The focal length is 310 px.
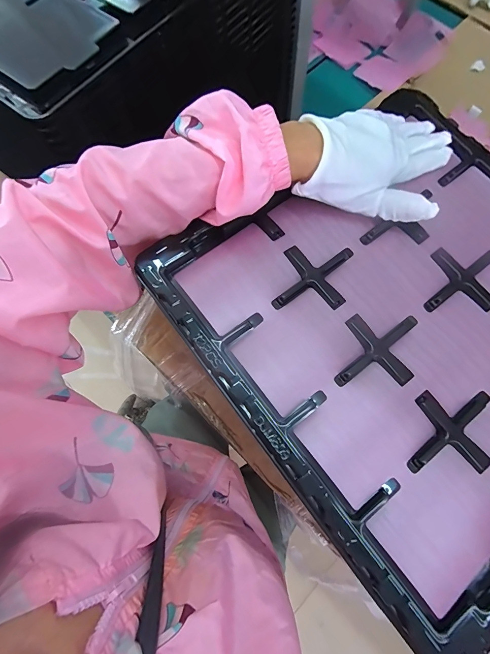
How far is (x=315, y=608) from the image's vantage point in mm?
890

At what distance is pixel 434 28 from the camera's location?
575 millimetres

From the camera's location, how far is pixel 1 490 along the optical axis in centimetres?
15.9

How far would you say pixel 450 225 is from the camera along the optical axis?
283 millimetres

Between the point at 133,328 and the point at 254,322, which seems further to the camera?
the point at 133,328

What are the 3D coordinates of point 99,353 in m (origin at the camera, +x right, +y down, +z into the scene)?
(-0.559, 0.109, 1.205)

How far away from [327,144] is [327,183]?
2.7 cm

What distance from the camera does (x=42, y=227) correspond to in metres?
0.217

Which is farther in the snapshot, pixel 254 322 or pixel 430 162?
pixel 430 162

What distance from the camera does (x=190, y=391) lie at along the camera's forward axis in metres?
0.402

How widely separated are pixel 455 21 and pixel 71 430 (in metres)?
0.950

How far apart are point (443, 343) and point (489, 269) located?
0.086m

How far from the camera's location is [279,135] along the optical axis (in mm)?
231

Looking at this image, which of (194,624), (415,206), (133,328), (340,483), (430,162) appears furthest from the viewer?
(133,328)

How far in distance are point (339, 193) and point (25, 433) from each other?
28.9cm

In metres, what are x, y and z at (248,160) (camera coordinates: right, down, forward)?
(0.003, -0.118, 0.225)

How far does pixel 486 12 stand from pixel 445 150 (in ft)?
2.038

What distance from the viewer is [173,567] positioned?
8.89 inches

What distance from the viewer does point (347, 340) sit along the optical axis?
25.2 centimetres

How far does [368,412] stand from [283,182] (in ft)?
0.642

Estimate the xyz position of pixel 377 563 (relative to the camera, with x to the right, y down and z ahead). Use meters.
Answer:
(0.090, 0.160, 0.194)

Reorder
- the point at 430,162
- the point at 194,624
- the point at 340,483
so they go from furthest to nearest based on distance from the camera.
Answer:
the point at 430,162 > the point at 340,483 > the point at 194,624

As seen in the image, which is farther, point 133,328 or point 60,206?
point 133,328
